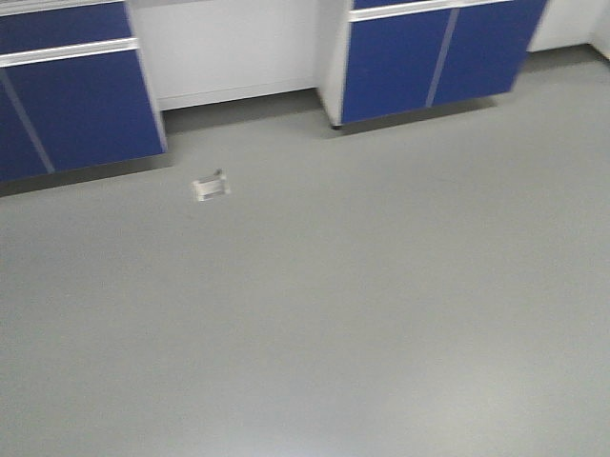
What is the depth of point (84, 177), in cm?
185.1
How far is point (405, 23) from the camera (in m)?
1.624
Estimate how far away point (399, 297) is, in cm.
147.4
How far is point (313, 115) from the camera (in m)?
2.057
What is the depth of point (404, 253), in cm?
157.8
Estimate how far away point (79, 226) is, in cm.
168.2
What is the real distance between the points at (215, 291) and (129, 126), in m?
0.683
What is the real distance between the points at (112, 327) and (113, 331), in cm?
1.6
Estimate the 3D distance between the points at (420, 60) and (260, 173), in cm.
74.4
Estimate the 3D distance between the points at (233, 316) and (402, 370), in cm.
52.2
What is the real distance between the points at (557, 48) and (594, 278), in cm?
137.7
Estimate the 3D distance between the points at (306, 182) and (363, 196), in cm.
22.3
